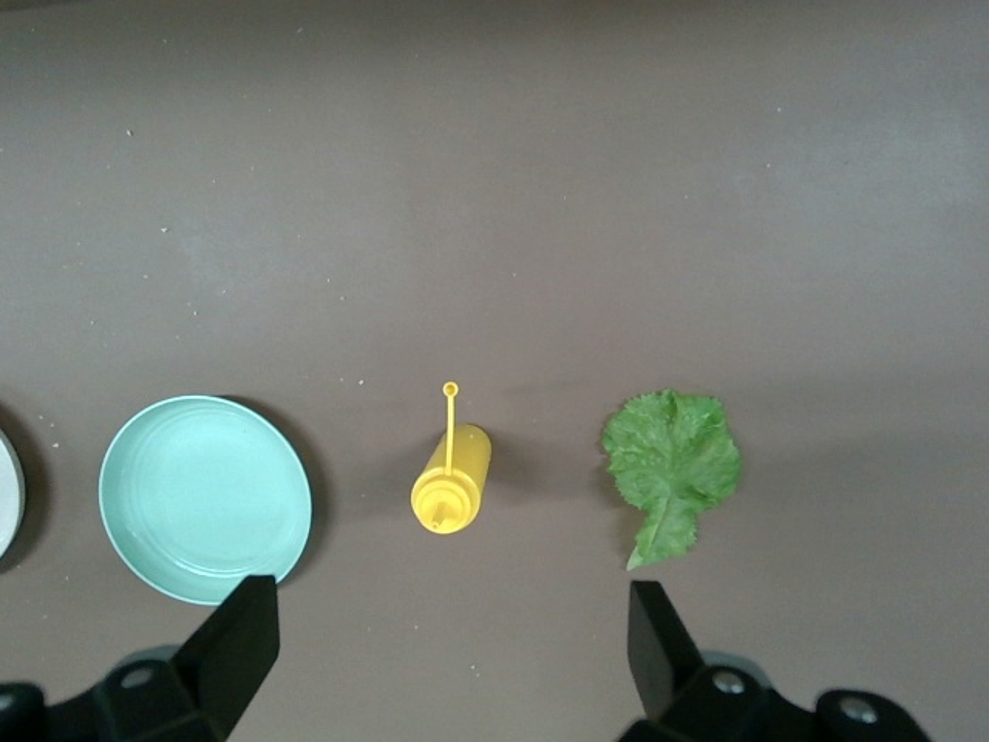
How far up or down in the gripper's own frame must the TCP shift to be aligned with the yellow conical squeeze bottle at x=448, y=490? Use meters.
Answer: 0.045 meters down
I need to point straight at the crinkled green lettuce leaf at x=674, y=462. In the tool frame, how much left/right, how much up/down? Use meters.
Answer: 0.171 meters to the right, 0.062 meters down
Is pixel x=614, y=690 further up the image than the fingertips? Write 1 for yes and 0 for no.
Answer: 0
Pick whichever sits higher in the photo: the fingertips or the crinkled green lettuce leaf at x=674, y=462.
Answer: The crinkled green lettuce leaf at x=674, y=462
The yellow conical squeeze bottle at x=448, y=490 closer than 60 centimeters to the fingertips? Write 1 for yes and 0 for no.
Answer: 1
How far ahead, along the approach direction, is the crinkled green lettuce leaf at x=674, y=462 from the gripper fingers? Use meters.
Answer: Roughly 0.362 meters
